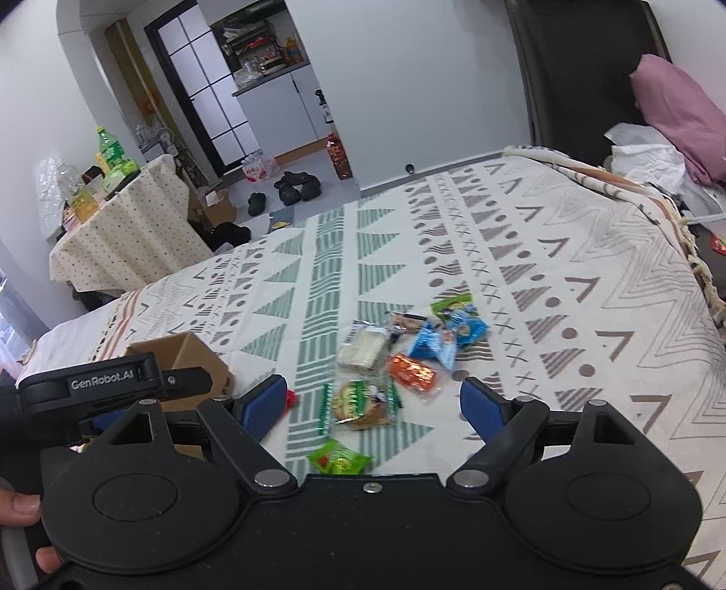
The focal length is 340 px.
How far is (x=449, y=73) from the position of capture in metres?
1.239

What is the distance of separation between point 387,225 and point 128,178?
84.6 centimetres

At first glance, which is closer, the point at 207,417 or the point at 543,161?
the point at 207,417

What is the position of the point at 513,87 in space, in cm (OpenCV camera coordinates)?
(66.3, -98.7, 126.3)

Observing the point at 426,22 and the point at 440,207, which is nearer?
the point at 440,207

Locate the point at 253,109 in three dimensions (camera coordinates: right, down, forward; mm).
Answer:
(-953, -1515, 2289)

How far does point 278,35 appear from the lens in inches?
88.00

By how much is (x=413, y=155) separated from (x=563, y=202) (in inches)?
48.86

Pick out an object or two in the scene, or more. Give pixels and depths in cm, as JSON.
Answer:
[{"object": "box", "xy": [182, 357], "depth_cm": 32.8}, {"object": "green packet", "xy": [338, 457], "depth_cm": 26.9}, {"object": "cookie pack", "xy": [360, 404], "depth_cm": 31.0}]

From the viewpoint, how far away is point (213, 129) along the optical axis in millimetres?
2784

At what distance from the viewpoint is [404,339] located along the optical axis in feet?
1.250

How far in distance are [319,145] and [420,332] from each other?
2.562 metres

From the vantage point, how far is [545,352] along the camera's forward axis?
30.1 centimetres

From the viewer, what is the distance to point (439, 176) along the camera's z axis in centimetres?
62.2

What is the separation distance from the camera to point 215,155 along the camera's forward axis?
299.3cm

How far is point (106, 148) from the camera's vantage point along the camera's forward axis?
80.7cm

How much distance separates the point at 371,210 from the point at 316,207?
1.267 meters

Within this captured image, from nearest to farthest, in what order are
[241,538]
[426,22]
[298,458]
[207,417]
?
[241,538] < [207,417] < [298,458] < [426,22]
